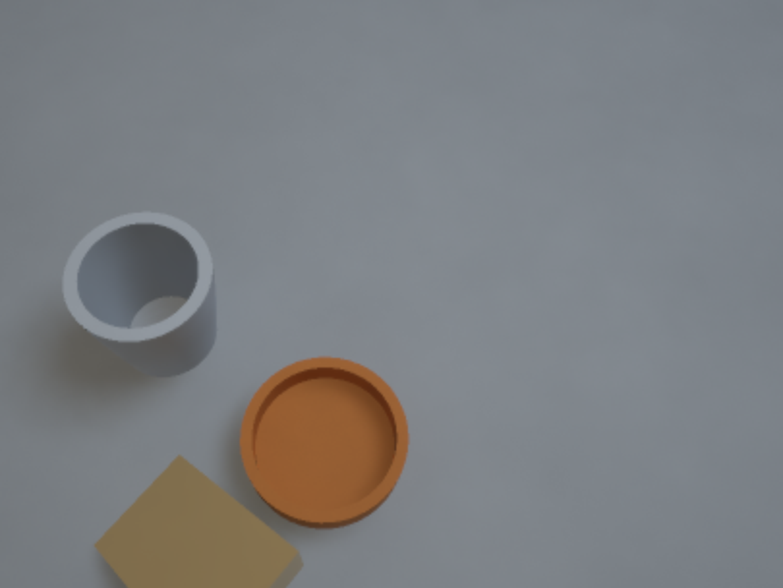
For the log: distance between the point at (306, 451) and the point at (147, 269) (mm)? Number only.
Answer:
93
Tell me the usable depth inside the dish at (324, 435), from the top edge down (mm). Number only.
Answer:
11
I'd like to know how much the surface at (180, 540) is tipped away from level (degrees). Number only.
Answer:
34
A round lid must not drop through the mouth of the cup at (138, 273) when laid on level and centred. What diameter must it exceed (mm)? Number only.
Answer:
41
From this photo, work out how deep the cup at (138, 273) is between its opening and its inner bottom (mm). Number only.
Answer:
47
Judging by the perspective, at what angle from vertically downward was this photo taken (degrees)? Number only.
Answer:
27
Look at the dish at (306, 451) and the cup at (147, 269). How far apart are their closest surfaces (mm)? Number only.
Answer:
27
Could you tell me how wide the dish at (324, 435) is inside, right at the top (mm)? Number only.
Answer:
52
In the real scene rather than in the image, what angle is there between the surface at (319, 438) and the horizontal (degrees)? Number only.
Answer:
0
